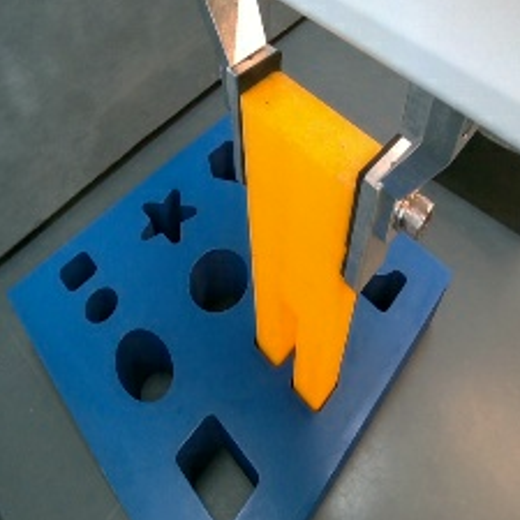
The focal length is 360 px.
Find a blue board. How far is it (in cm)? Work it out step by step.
Location: (156, 292)
Endpoints: (53, 254), (349, 447)
Size in the image = sqrt((349 - 53)**2 + (447 - 254)**2) = 353 px
Actual size ~ 23.7 cm
Depth = focal length * actual size / size in the image = 360 * 23.7 / 353 = 24.2 cm
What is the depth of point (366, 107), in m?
0.431
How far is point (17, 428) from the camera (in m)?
0.263
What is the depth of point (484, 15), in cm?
6.3
